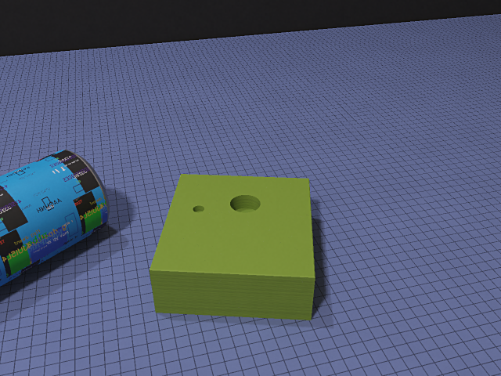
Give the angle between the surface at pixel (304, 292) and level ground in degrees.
90

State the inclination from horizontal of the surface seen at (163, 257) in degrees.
0

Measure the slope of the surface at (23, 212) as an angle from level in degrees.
49

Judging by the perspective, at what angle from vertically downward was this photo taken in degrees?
56

